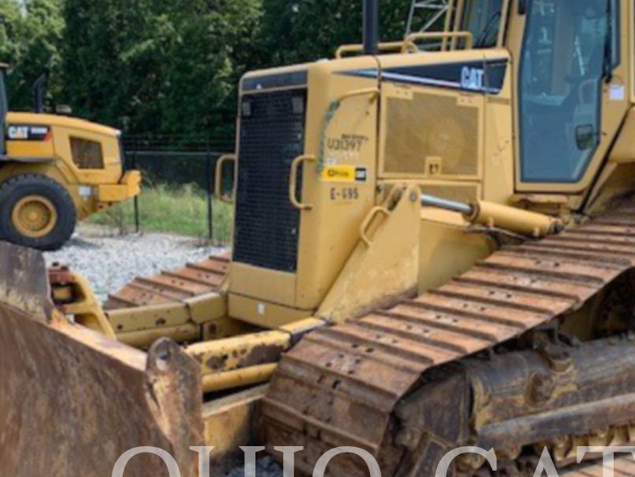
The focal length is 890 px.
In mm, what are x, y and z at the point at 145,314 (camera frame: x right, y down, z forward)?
(-991, 438, 5174)

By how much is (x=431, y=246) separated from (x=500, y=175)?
73 centimetres

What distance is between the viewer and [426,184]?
501 cm

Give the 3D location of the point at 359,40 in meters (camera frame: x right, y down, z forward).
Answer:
(1.34, -6.25, 28.40)

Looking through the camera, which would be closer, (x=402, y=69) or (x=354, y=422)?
(x=354, y=422)

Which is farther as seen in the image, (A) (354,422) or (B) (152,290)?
(B) (152,290)

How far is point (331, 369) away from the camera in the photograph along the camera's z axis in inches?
155

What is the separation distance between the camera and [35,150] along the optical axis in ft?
48.1

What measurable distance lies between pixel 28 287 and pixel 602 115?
11.6 feet

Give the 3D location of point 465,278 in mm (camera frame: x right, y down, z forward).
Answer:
(784, 214, 4698)

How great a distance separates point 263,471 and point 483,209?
1.86 m

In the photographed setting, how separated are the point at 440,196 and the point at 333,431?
1.78 m

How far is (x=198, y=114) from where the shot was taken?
1287 inches

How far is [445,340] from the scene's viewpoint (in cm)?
390

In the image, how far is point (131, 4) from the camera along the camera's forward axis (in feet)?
121

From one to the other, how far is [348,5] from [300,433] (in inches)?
1065

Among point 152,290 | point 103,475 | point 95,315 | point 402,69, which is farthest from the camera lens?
point 152,290

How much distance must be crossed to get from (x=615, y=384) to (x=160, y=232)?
14166 mm

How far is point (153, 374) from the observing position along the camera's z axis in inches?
106

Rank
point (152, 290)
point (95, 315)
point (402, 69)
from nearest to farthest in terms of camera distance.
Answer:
point (95, 315) → point (402, 69) → point (152, 290)

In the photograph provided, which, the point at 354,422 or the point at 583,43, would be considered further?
the point at 583,43

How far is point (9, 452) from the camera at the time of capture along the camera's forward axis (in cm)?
385

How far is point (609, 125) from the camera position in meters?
5.40
